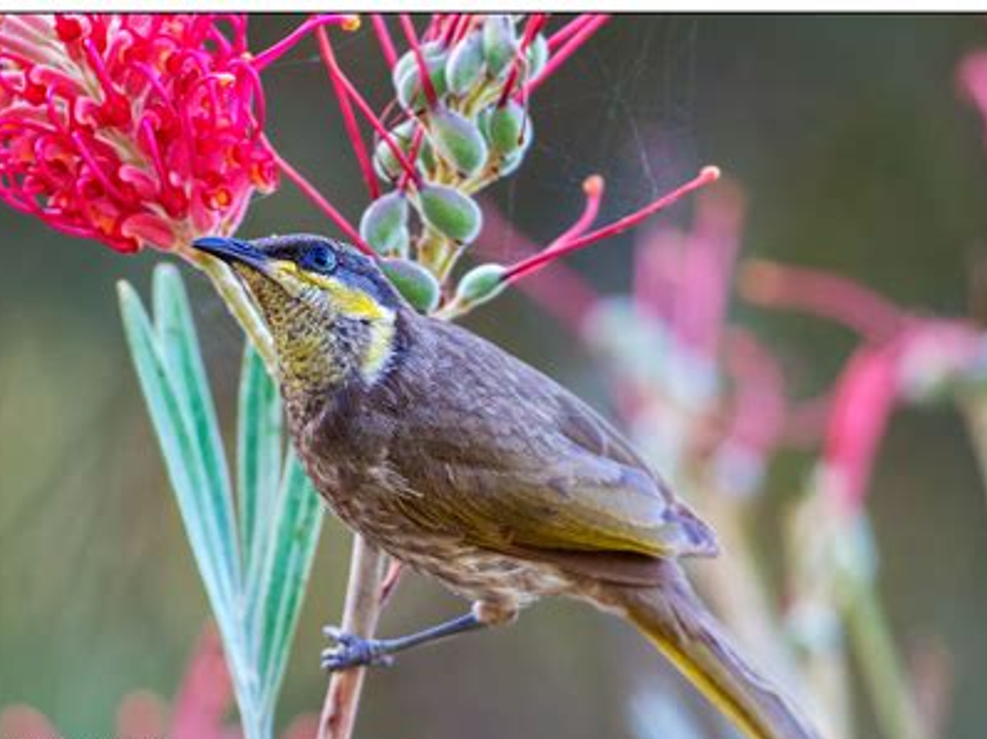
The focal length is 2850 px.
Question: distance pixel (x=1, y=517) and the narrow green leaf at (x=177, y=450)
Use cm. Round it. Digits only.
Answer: 31

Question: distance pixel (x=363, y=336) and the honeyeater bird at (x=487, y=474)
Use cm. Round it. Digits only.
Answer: 4

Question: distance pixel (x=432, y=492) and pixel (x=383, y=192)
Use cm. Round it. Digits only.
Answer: 7

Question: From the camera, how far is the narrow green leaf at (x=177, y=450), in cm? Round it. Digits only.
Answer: 60

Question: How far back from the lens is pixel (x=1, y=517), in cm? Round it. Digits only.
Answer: 89

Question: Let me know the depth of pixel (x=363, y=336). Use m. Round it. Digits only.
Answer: 0.60

